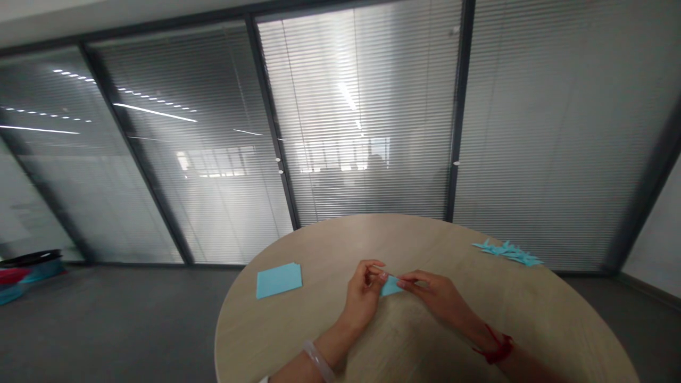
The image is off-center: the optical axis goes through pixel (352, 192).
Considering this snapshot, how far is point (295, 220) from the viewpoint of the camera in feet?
4.312

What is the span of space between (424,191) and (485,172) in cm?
88.0

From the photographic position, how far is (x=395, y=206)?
1979mm

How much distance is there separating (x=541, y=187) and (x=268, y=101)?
6.006ft

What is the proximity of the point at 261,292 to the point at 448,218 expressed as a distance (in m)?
1.177

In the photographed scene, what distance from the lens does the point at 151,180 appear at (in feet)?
4.428

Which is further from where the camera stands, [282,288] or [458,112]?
[458,112]

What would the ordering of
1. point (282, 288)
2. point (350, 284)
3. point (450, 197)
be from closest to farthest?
point (350, 284)
point (282, 288)
point (450, 197)

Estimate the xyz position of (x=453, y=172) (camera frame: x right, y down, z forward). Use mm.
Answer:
(631, -167, 1064)

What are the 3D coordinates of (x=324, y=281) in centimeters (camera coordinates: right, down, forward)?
(-7.5, 31.5, 45.2)

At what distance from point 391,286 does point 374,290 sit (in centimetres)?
4.9

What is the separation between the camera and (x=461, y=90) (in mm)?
913

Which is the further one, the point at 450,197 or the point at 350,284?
the point at 450,197

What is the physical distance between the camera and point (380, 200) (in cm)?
203.4

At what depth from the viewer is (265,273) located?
0.491 m

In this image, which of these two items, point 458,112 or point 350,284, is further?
point 458,112

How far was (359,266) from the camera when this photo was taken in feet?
1.037

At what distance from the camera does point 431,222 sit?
2.562 feet

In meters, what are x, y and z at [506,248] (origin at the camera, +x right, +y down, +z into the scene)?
(0.493, 0.240, 0.543)

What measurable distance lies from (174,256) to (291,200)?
5.123 feet

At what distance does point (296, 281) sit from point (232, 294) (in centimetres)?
15.3

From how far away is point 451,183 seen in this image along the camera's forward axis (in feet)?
3.547

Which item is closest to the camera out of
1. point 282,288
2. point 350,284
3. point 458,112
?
point 350,284
